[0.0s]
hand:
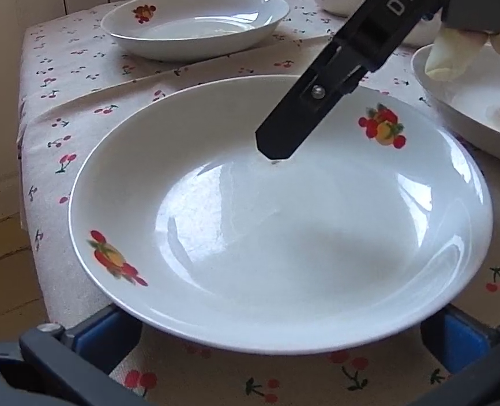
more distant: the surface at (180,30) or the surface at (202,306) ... surface at (180,30)
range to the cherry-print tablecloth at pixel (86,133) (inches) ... 10.5
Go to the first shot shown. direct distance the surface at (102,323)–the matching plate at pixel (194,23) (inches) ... 15.1
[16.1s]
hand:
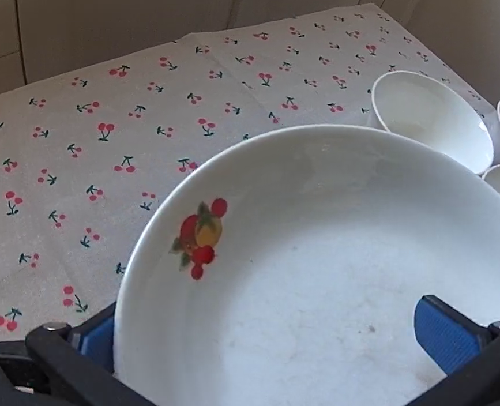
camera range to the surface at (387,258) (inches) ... 6.8
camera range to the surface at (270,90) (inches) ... 14.0
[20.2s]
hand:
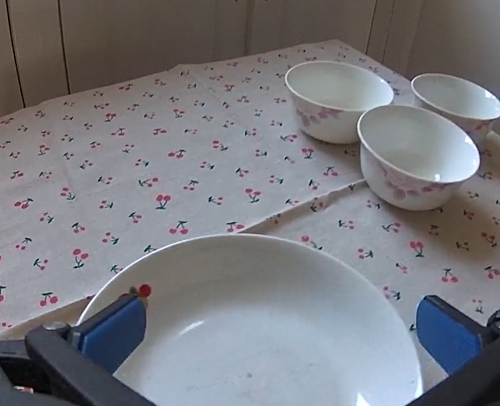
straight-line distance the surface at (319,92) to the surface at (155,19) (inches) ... 16.2
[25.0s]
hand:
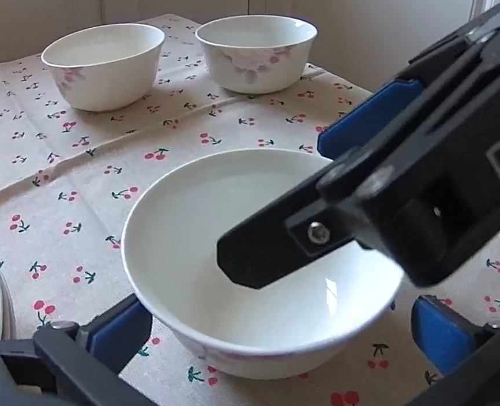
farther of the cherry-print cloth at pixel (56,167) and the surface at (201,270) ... cherry-print cloth at pixel (56,167)
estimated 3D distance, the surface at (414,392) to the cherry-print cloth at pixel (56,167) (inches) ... 10.0
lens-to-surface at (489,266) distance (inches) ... 8.3
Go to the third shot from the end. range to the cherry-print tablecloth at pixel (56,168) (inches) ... 10.5
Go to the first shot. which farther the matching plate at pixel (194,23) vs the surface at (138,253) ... matching plate at pixel (194,23)
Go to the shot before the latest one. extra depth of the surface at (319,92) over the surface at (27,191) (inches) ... 4.1
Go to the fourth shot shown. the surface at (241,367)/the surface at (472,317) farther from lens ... surface at (472,317)
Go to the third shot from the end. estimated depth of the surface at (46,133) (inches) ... 10.9
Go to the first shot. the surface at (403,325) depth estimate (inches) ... 4.5
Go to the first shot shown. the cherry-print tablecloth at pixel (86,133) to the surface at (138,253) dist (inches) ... 5.1
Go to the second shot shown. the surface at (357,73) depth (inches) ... 15.8
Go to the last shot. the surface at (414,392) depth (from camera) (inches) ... 6.2
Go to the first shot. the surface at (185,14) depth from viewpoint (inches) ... 17.1
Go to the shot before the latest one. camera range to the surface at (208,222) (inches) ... 13.1
